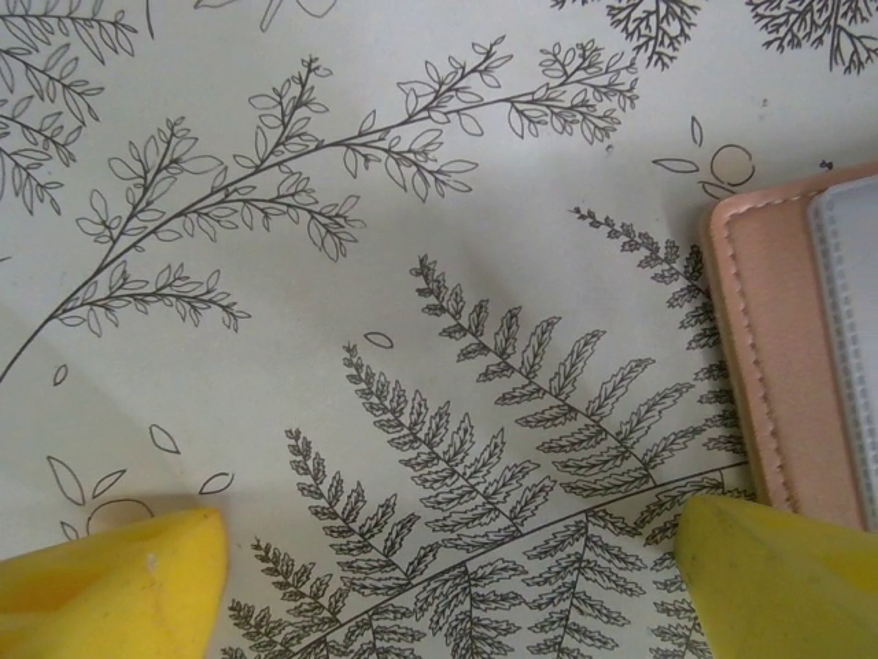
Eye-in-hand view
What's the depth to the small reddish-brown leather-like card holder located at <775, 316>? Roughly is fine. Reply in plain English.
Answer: 4 inches.
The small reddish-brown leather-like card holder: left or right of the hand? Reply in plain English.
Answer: Hmm, right.
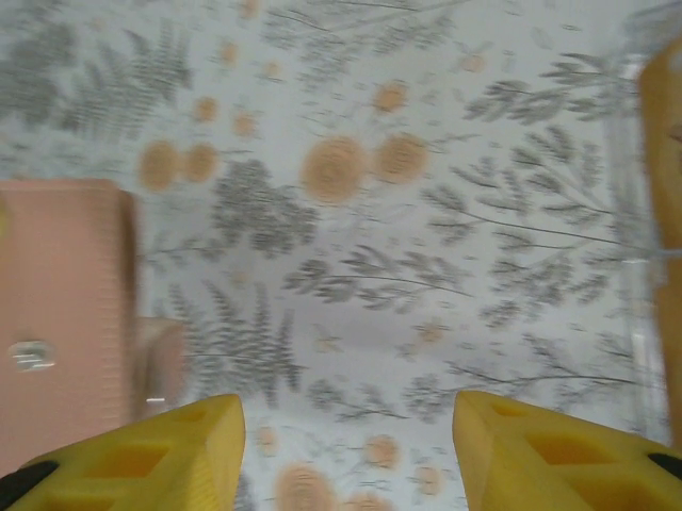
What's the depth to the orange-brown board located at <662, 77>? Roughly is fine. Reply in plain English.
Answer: 7 inches.
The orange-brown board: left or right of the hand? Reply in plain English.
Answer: Hmm, right.
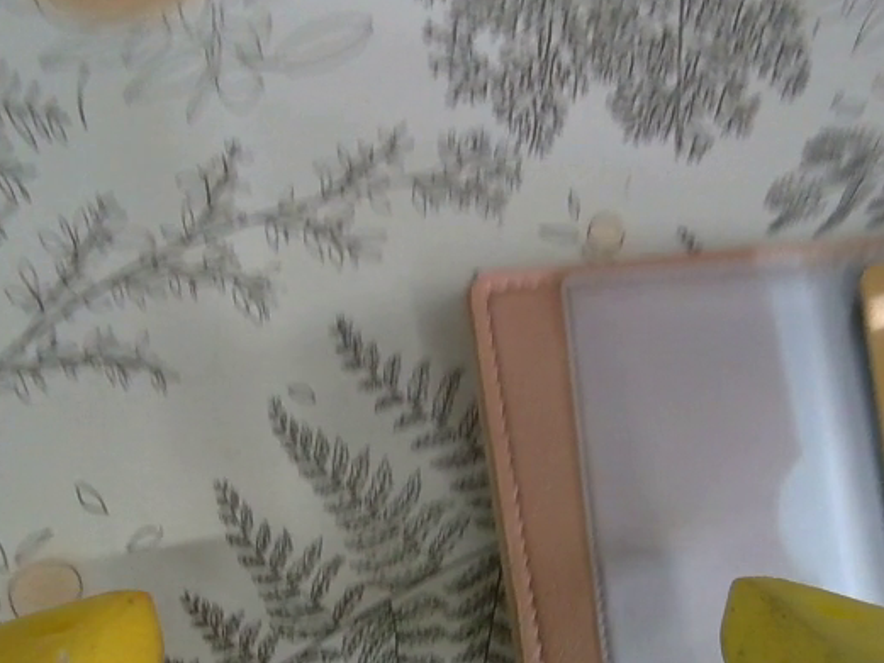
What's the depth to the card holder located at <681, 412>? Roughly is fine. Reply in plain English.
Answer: 5 inches.
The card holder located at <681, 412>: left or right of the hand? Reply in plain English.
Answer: Hmm, right.
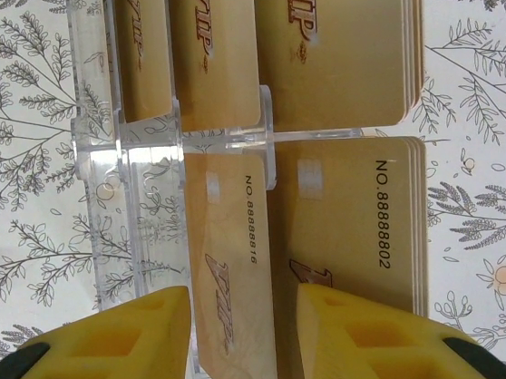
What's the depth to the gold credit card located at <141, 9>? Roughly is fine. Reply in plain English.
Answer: 5 inches.
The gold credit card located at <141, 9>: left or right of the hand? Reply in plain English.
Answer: Hmm, left.
